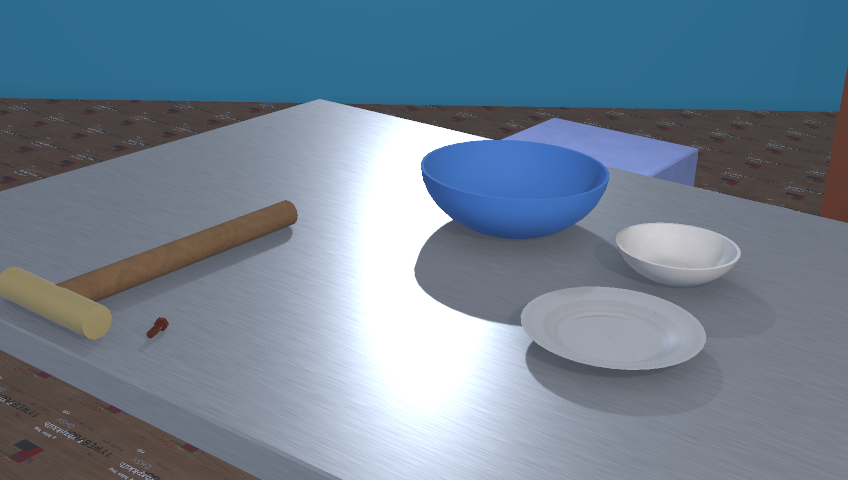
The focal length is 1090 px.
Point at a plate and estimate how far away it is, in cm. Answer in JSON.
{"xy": [613, 328], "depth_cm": 86.2}
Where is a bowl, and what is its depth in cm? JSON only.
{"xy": [677, 253], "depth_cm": 100.3}
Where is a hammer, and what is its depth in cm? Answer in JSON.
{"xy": [133, 271], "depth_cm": 89.4}
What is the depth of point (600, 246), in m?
1.031
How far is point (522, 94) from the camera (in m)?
4.436
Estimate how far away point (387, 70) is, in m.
4.361
